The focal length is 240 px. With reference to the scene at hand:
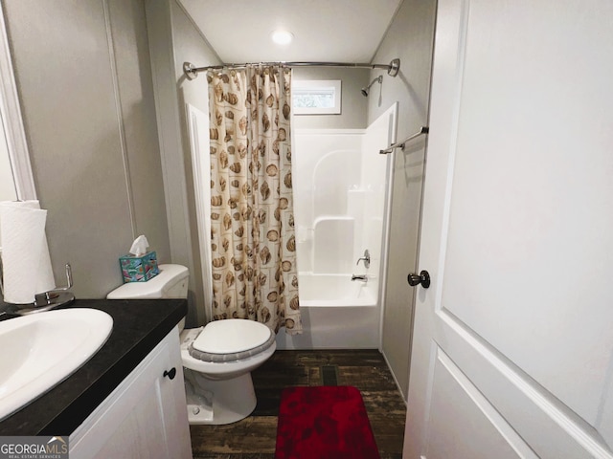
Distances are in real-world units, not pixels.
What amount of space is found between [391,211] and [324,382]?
4.27ft

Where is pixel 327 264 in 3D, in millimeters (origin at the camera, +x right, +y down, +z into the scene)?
(223, 378, 2588)

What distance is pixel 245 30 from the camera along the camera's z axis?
5.72 feet

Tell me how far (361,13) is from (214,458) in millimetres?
2727

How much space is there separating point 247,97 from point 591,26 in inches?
59.7

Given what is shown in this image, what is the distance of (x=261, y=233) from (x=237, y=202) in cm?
27

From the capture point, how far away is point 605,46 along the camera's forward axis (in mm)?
368

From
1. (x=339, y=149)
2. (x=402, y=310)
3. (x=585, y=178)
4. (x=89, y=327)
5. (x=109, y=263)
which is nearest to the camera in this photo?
(x=585, y=178)

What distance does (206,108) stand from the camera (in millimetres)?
1885

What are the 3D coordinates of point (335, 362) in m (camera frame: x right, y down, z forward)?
(0.23, 1.03, 1.84)

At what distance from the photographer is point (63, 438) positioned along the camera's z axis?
417 mm

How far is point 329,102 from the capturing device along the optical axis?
244 centimetres

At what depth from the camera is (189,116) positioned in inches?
62.0

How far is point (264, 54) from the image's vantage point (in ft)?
6.85

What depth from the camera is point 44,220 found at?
2.38ft

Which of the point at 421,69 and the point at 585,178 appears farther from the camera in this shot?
the point at 421,69

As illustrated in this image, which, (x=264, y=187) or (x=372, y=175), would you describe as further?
(x=372, y=175)

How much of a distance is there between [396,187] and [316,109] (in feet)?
4.33

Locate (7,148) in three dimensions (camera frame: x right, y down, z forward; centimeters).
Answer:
(-89, -24, 71)

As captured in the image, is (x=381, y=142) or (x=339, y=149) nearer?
(x=381, y=142)

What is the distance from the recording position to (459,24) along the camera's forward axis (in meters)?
0.69

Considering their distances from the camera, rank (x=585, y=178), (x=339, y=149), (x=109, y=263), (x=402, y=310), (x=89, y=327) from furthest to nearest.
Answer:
(x=339, y=149), (x=402, y=310), (x=109, y=263), (x=89, y=327), (x=585, y=178)

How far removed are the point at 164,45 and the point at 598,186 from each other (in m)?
1.93
